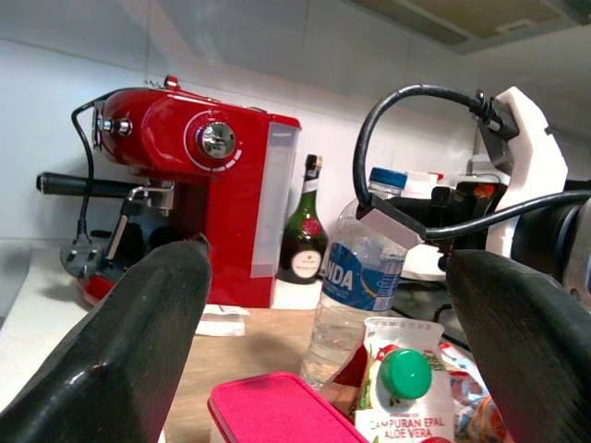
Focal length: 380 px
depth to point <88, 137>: 52.7 centimeters.
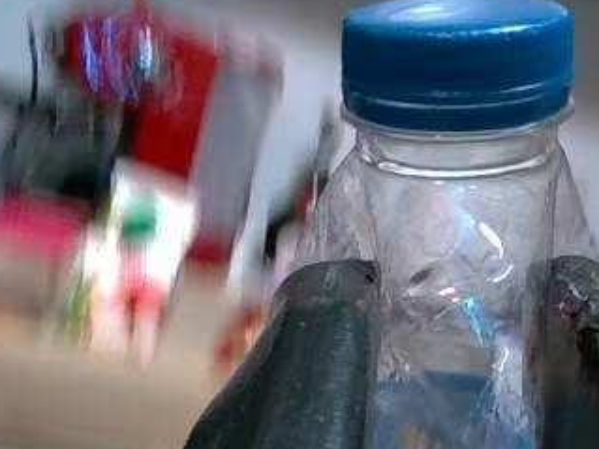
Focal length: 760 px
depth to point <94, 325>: 51.4 centimeters.
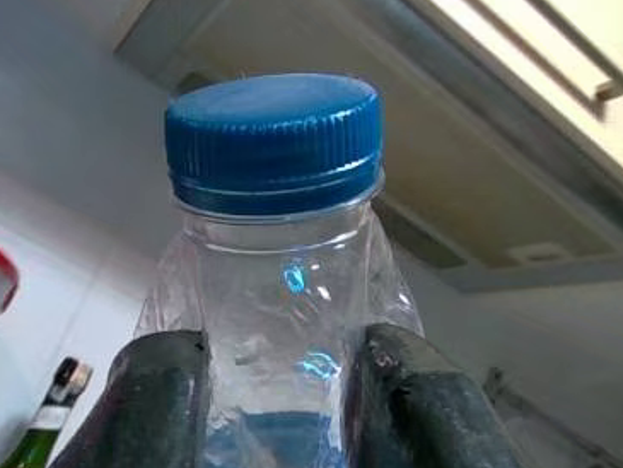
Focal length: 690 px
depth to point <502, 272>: 80.4 centimeters.
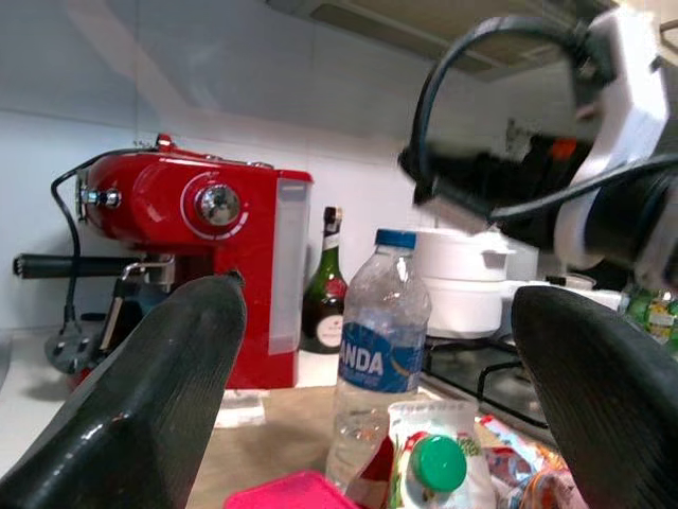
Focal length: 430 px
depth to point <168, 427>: 6.1 centimeters.
